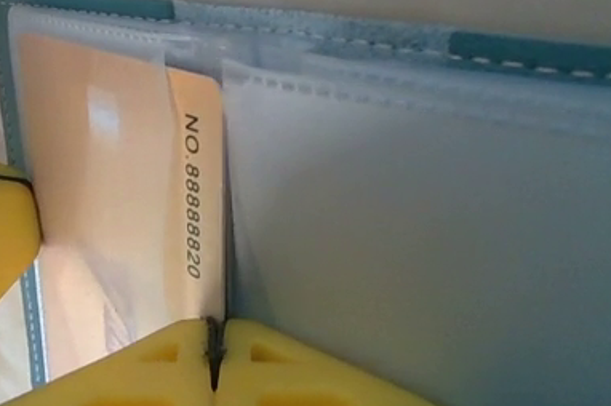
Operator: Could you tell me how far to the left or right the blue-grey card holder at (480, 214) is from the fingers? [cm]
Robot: Right 3 cm
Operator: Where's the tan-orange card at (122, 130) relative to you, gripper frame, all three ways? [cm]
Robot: Left 2 cm, up 2 cm, forward 3 cm
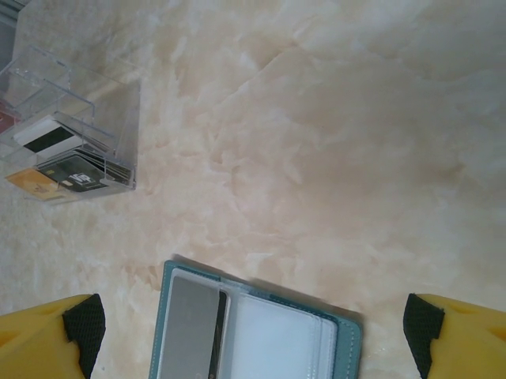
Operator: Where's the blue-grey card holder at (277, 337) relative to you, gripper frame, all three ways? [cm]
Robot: Right 1 cm, down 9 cm, forward 6 cm
